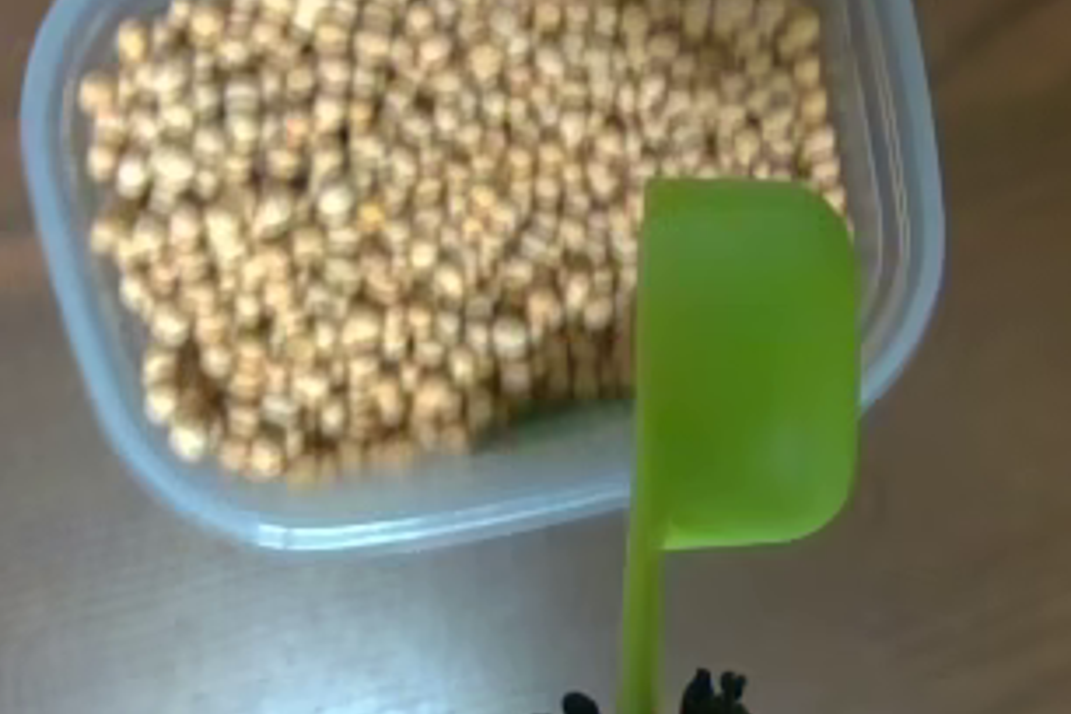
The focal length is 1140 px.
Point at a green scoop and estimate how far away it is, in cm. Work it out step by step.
Position in the image: (750, 358)
Opposite edges: (635, 485), (848, 494)
Span in pixels = √((848 − 635)² + (494 − 485)²) = 213 px
Real span ≈ 2.1 cm
Distance = focal length × real span ÷ span in pixels = 1140 × 2.1 ÷ 213 = 11.2 cm
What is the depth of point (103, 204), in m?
0.20
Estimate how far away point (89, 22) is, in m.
0.19
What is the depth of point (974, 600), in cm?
30.7
